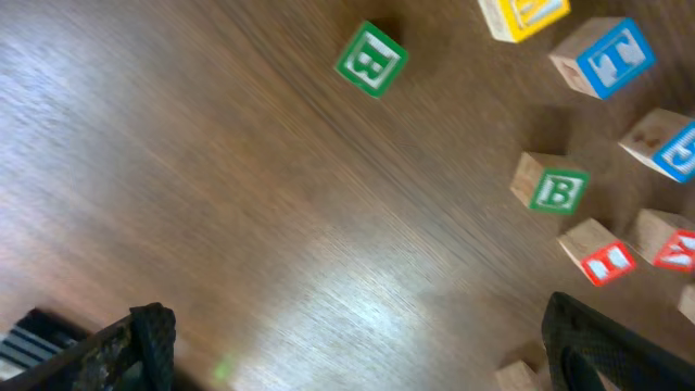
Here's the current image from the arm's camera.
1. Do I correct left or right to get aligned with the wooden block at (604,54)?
Right.
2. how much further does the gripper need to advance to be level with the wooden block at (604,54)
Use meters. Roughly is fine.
Approximately 0.13 m.
